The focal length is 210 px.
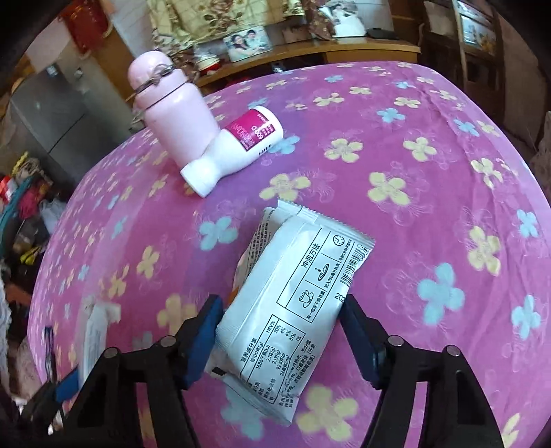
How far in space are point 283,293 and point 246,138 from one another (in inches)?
5.99

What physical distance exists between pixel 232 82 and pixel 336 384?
1414 millimetres

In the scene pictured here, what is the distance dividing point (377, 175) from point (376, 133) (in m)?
0.070

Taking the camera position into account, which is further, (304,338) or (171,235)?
(171,235)

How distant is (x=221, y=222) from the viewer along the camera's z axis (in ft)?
0.621

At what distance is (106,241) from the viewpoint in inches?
10.23

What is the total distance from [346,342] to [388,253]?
0.213 ft

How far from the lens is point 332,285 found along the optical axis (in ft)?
0.352

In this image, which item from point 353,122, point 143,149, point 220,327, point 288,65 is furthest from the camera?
point 288,65

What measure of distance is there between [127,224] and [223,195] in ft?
0.569

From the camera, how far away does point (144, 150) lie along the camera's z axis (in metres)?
0.403

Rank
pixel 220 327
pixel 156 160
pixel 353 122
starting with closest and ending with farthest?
pixel 220 327
pixel 353 122
pixel 156 160

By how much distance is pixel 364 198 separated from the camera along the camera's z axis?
6.14 inches

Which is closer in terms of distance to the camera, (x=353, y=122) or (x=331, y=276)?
(x=331, y=276)

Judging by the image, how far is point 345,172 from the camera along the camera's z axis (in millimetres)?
175

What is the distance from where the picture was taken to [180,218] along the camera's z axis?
21.2 cm

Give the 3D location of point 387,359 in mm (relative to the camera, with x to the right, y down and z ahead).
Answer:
(42, 44, 65)

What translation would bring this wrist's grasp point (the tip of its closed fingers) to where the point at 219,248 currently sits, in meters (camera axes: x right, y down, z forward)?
(-0.050, -0.034, 0.046)

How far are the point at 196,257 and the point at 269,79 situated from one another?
45.2cm

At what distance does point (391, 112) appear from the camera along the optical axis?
204 mm

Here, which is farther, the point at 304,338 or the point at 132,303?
the point at 132,303

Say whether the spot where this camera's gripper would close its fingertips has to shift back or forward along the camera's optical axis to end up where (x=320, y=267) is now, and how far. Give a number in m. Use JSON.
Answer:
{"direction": "back", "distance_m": 0.019}

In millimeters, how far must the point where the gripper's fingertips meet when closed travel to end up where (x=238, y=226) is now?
81

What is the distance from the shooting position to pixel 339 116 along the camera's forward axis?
0.731 ft

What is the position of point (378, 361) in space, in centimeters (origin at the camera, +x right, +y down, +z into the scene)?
(3.8, 4.4, 6.5)

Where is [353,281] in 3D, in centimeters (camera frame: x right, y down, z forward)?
(4.9, 2.4, 12.9)

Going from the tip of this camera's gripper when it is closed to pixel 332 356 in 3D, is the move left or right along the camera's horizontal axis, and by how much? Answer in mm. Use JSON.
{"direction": "right", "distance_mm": 32}
